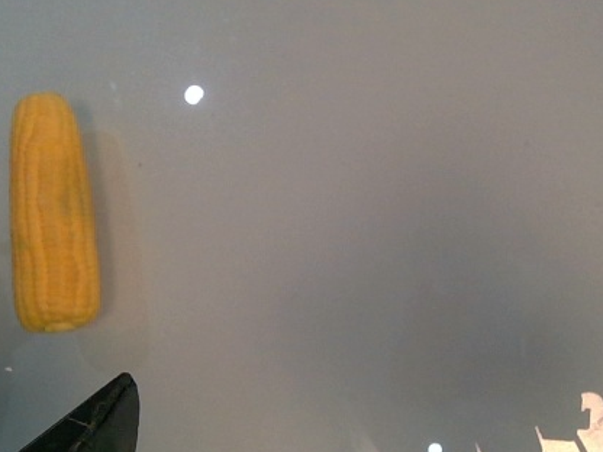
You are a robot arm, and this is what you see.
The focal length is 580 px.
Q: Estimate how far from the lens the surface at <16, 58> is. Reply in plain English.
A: The depth is 469 millimetres.
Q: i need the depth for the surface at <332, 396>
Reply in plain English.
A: I'd say 336 millimetres.
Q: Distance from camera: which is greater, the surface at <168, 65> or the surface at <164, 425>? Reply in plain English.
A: That's the surface at <168, 65>.
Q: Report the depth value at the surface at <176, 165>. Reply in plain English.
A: 400 millimetres or so.
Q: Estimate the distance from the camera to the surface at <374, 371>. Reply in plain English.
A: 331 millimetres from the camera.
